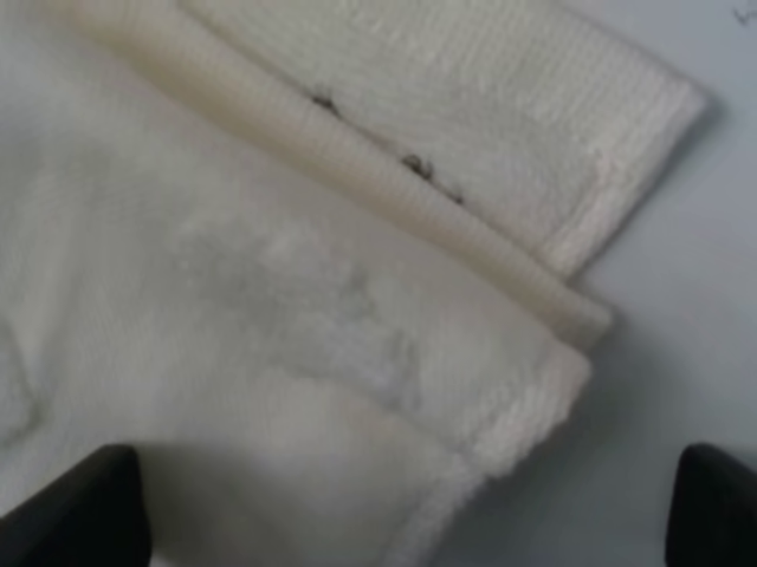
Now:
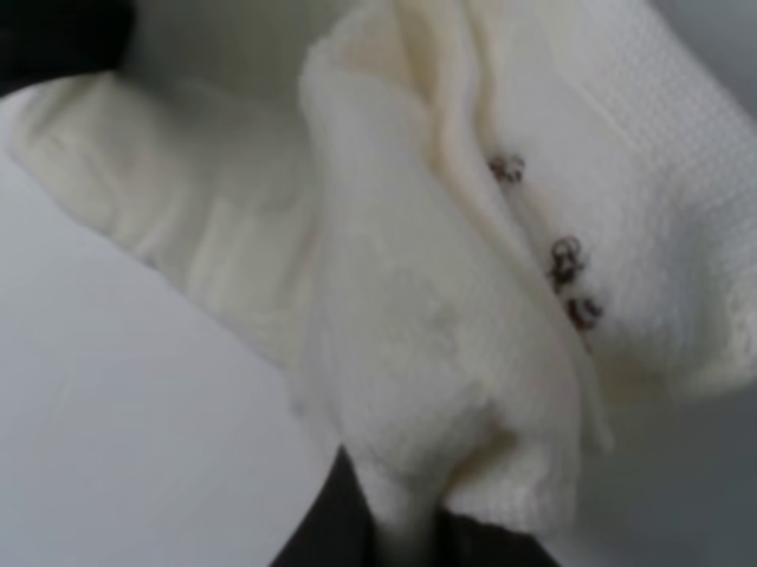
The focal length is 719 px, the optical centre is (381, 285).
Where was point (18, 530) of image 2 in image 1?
out of view
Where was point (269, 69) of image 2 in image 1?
out of view
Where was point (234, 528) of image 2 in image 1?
out of view
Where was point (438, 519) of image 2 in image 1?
on the gripper
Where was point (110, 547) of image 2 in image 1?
out of view
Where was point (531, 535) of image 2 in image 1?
on the gripper
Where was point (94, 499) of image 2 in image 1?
out of view
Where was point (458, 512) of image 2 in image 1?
on the gripper
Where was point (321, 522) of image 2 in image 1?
on the gripper
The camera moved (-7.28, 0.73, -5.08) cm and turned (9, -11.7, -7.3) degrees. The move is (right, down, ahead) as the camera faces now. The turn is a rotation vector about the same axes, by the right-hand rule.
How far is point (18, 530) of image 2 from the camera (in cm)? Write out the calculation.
In image 1: out of view, so can't triangulate
Depth ~ 28.7 cm
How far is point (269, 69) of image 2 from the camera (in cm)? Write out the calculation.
In image 1: out of view, so can't triangulate
Depth ~ 20.7 cm
